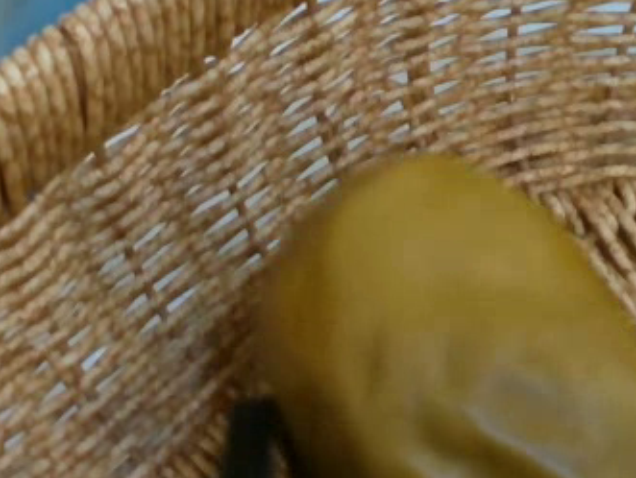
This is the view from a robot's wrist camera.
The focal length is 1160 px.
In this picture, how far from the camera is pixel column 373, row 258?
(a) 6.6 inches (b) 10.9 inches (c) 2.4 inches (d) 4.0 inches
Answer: a
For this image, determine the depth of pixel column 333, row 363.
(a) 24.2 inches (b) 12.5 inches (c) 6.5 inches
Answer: c
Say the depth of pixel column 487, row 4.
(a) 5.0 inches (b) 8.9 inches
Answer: b
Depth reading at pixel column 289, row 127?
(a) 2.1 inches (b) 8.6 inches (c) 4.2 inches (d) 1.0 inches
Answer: b
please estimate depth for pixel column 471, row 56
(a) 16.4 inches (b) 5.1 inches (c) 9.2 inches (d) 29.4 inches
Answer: c
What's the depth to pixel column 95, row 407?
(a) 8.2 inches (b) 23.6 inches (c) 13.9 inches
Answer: a
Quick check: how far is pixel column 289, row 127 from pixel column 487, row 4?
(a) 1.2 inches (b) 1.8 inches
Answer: b
